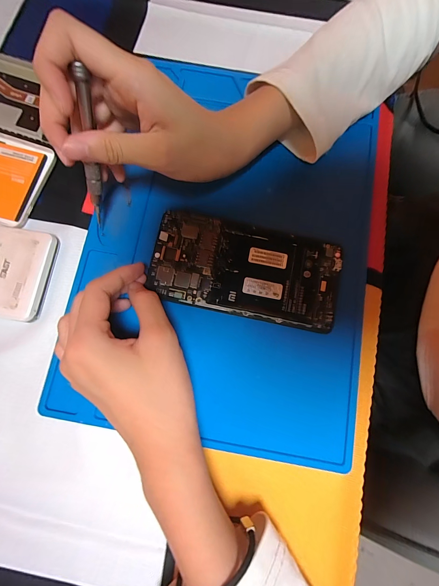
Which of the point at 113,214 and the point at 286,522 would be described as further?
the point at 113,214

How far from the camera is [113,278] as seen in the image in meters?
0.184

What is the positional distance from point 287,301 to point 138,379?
0.122m

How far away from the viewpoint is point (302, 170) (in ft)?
0.776

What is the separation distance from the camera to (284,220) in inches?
9.00

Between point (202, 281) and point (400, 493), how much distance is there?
1.260 feet

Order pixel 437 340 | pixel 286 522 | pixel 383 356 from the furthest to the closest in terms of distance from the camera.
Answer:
pixel 383 356 → pixel 437 340 → pixel 286 522

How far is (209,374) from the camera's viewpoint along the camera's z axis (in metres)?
0.207

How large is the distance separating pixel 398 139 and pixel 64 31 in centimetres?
57.2

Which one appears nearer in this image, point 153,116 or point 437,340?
point 153,116

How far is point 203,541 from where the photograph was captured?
14.1cm

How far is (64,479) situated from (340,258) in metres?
0.263

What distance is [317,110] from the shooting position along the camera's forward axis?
0.680ft

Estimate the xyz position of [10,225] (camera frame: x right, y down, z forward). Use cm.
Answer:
(-17.2, -5.6, 22.5)

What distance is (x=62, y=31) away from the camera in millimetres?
133

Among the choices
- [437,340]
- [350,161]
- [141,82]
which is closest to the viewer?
[141,82]

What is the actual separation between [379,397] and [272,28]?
17.33 inches

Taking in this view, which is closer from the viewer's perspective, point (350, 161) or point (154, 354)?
point (154, 354)

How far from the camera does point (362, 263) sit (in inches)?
8.80

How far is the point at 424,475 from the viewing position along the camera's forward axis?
1.207 feet

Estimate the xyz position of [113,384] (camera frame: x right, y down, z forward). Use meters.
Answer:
(-0.060, 0.051, 0.153)

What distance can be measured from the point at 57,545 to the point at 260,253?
0.252 m

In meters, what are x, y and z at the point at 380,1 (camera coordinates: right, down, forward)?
(0.124, -0.224, 0.210)
